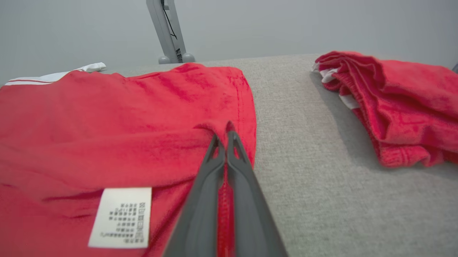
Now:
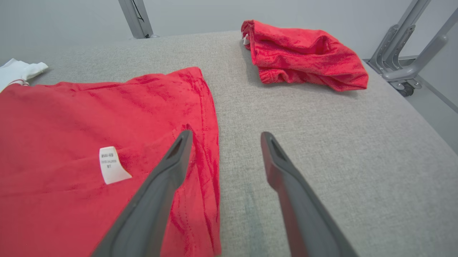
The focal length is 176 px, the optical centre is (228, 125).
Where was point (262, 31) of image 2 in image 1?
[400, 82]
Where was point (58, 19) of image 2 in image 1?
[86, 34]
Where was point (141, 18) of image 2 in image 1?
[174, 34]
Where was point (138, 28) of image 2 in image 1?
[170, 45]
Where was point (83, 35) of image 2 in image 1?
[111, 52]
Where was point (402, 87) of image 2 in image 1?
out of view
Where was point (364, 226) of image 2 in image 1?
out of view
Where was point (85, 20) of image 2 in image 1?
[114, 37]
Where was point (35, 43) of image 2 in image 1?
[62, 59]
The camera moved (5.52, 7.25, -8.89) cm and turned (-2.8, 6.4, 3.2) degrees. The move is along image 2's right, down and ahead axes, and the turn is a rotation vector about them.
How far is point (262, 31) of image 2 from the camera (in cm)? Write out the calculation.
In image 1: (400, 82)
Lens distortion: too large to triangulate
Depth by eye ≈ 20.5 cm
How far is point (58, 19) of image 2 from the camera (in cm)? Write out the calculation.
In image 1: (86, 34)
Lens distortion: too large to triangulate
Depth by eye ≈ 52.1 cm
